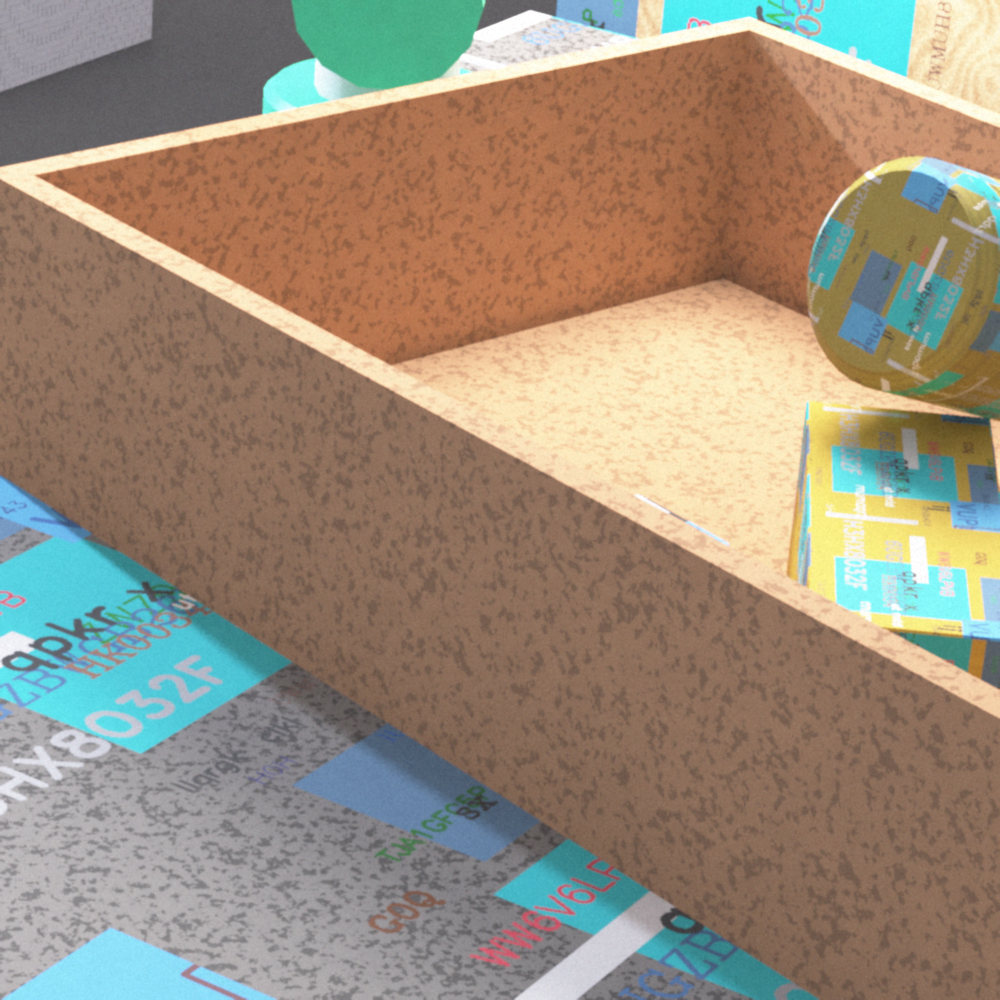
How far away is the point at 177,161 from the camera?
136.2 cm

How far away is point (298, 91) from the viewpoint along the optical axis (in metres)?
1.694

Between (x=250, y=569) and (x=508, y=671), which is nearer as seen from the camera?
(x=508, y=671)

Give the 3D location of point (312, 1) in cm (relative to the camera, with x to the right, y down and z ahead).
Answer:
(-8.7, -23.1, 163.8)

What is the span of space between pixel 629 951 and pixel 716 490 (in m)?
0.340

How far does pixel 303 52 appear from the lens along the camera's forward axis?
4.861 metres

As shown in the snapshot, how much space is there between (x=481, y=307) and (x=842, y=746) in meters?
0.506

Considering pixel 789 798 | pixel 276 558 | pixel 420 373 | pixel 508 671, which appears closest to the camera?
pixel 789 798

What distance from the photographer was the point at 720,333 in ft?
5.043

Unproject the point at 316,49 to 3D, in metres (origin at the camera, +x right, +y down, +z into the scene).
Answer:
(-0.085, -0.210, 1.647)

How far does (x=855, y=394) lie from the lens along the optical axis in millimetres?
1486

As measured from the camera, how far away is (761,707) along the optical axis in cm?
105.5

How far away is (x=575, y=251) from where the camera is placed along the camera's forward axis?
60.12 inches

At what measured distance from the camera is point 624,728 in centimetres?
110.7

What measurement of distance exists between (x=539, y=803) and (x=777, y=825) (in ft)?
0.367

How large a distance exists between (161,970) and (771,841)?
0.187m

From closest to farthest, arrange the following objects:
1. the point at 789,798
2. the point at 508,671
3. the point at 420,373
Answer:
the point at 789,798 < the point at 508,671 < the point at 420,373

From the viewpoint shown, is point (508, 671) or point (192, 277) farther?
point (192, 277)

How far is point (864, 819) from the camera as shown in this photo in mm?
1032

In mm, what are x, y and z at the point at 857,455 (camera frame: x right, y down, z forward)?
(126, -16, 1251)

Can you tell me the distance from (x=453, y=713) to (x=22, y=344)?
0.259m

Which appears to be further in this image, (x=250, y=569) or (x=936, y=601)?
(x=250, y=569)

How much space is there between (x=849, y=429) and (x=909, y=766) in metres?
0.278
